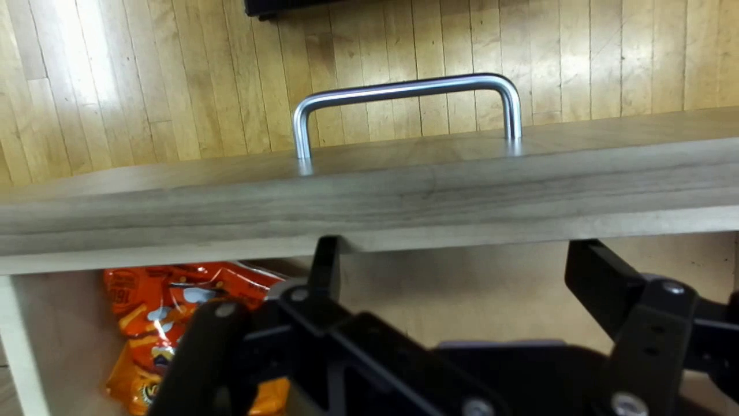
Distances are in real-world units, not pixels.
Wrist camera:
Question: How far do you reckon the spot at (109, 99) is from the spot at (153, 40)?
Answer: 0.157 m

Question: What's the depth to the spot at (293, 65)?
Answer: 0.815 m

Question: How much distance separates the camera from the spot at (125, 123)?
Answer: 0.874 m

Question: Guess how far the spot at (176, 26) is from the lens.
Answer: 0.816 m

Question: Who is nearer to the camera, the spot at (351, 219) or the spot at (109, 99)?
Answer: the spot at (351, 219)

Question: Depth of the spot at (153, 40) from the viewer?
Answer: 0.826 m

